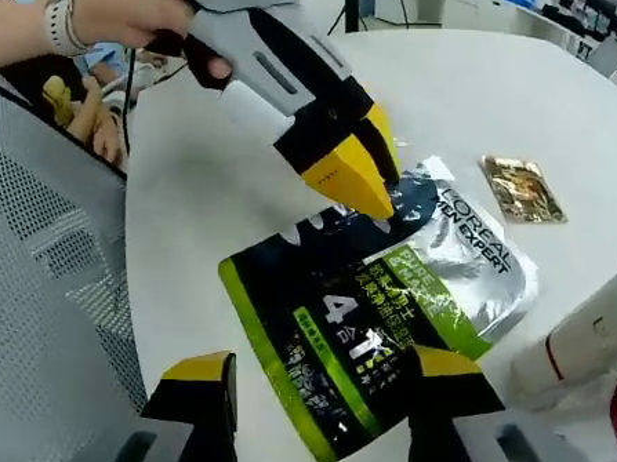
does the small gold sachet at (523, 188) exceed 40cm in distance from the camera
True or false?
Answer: False
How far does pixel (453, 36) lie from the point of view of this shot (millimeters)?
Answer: 416mm
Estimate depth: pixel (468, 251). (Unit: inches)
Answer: 5.8in
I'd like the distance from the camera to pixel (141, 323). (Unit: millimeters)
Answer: 139mm
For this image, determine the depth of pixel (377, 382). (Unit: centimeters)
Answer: 11.4cm
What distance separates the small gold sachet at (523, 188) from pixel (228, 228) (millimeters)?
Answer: 214mm
